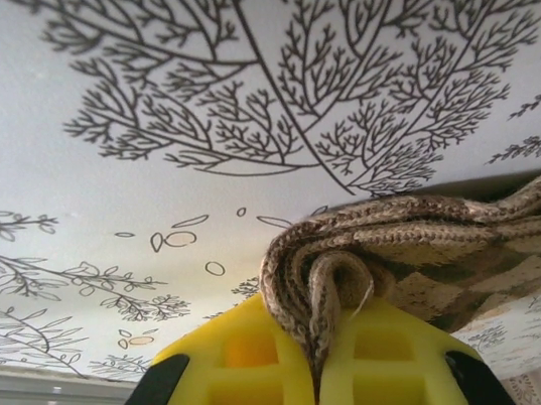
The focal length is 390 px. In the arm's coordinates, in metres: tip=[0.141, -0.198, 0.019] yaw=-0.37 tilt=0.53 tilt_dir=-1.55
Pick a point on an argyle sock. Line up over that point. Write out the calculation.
Argyle sock: at (510, 254)
Where the gripper would land: (309, 269)
Offset right in the picture ≈ 0.045 m
Offset up in the picture ≈ 0.012 m
Picture right, in the arm's axes = (cos(yaw), sin(yaw)) = (cos(-0.37), sin(-0.37)) = (0.932, -0.362)
Picture up, in the arm's axes = (-sin(yaw), cos(yaw)) = (0.362, 0.932)
Move = offset right * picture right + offset up * picture up = 0.045 * (0.932, -0.362) + 0.012 * (0.362, 0.932) = (0.046, -0.005) m
Goal = tip + move = (0.141, -0.198) + (0.046, -0.005) = (0.187, -0.203) m
Length of the move = sqrt(0.046^2 + (-0.005)^2) = 0.046 m
Lined up before moving (within 0.02 m)? 0.046 >= 0.02, so no
